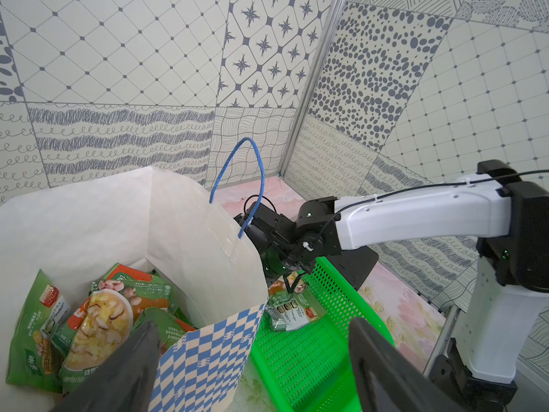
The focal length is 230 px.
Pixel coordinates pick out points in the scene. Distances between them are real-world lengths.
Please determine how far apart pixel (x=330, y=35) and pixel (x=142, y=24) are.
60.9 centimeters.
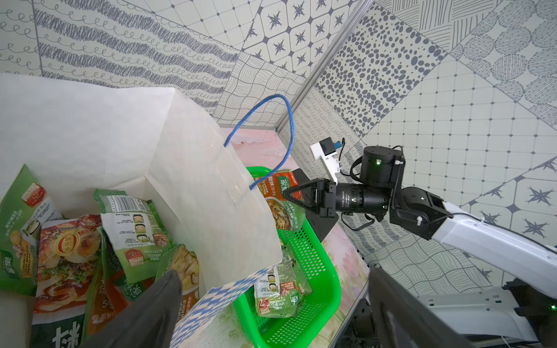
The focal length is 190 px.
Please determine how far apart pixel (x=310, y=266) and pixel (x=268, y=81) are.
62.6 centimeters.
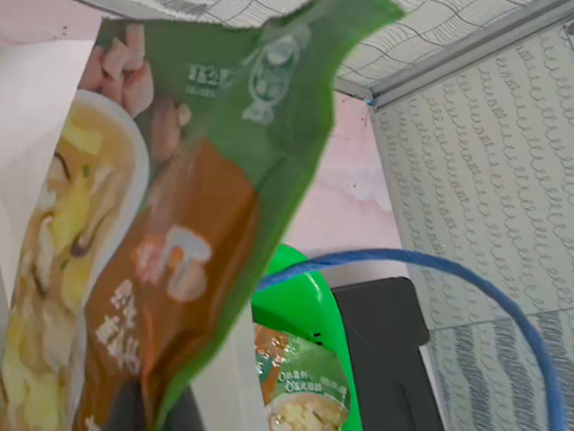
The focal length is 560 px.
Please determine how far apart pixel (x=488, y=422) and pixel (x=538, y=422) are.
6.2 centimeters.
